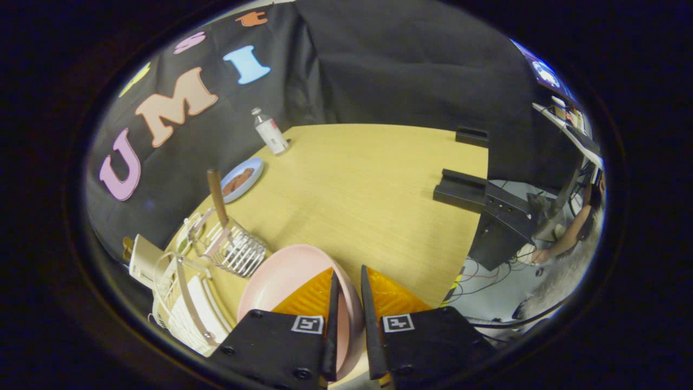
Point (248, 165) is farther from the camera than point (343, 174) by 200 mm.
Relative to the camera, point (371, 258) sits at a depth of 208 mm.
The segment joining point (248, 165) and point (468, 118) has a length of 953 mm.
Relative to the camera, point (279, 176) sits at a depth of 434 mm.
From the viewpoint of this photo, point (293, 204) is 330 mm away.
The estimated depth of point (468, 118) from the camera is 591 mm.
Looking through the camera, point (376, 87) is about 734 mm away.
